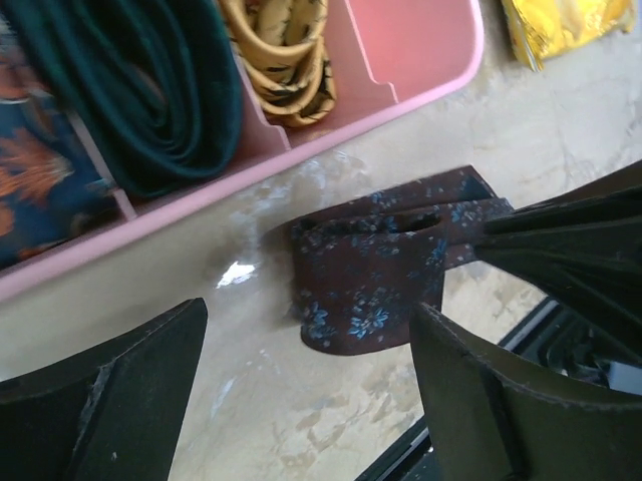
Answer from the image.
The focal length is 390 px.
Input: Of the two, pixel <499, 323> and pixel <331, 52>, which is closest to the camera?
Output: pixel <331, 52>
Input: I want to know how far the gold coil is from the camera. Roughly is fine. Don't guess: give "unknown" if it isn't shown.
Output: about 150 millimeters
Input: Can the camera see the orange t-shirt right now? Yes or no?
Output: no
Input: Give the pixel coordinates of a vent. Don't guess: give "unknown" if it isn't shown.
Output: unknown
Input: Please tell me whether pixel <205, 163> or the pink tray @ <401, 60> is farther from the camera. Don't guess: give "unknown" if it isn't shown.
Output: the pink tray @ <401, 60>
